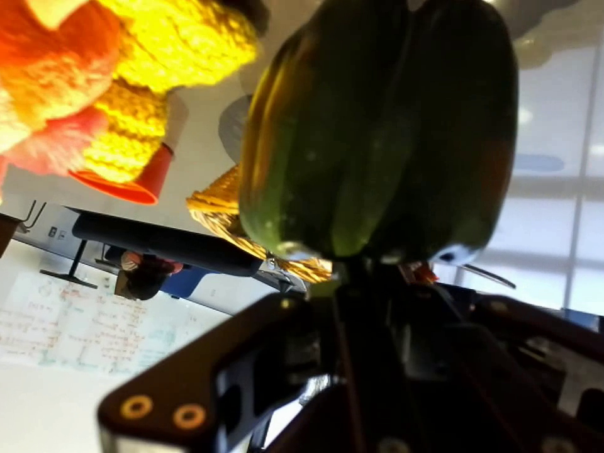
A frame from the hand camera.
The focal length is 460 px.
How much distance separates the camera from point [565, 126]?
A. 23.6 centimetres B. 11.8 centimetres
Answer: A
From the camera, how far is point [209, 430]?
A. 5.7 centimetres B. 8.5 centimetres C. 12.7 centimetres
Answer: B
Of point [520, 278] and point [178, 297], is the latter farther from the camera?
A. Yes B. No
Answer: A
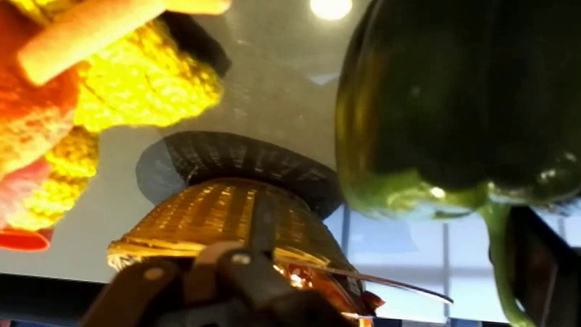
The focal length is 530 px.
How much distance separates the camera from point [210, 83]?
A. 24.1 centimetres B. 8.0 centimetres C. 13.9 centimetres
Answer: A
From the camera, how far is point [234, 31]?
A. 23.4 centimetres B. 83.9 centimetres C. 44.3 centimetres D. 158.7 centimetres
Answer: A
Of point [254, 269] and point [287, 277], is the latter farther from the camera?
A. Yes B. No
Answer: A
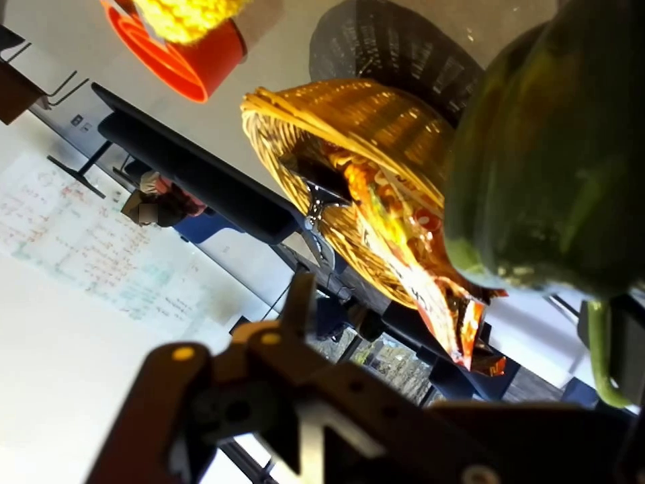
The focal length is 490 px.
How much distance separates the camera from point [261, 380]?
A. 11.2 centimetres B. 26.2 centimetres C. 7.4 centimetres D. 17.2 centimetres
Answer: A
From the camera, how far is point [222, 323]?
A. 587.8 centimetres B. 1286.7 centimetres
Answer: A
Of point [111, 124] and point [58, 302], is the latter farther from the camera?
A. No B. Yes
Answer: B
